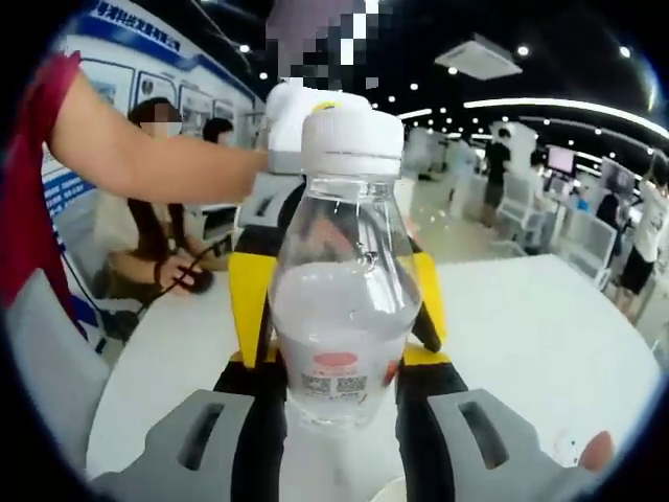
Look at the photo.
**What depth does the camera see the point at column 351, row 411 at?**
0.075 m

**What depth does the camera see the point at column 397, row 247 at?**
0.066 m

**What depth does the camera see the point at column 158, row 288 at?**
0.343 m

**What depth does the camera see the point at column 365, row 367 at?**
0.065 m

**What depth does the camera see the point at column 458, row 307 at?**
0.341 m

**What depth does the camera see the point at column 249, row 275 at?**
0.085 m

